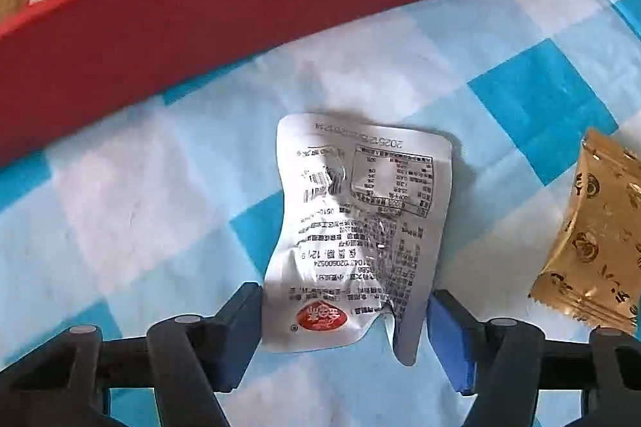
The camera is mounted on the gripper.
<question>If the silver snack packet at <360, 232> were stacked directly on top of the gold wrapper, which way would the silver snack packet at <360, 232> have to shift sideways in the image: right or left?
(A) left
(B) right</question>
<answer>B</answer>
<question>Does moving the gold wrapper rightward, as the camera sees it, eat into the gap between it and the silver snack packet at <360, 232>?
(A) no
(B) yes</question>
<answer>A</answer>
